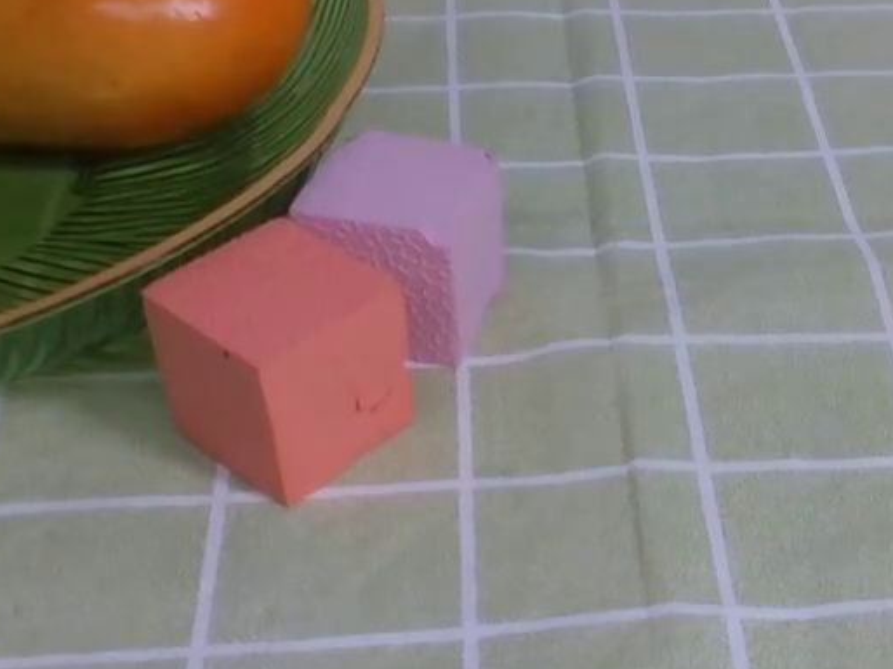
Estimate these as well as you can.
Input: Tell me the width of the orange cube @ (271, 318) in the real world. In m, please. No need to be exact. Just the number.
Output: 0.06
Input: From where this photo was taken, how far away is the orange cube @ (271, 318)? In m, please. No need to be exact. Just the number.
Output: 0.31
